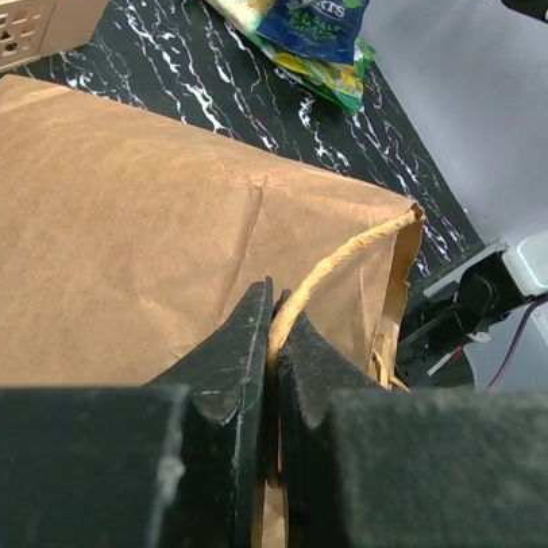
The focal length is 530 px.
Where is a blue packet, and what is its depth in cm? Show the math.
Location: (323, 29)
Endpoints: (271, 9), (359, 31)
Size in pixels = √((359 − 271)² + (31 − 9)²) = 91 px
Actual size ≈ 13.0 cm
Distance = focal length × actual size ÷ size in pixels = 530 × 13.0 ÷ 91 = 75.7 cm
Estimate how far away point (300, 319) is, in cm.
11.3
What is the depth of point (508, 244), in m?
0.861
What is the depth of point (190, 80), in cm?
60.9
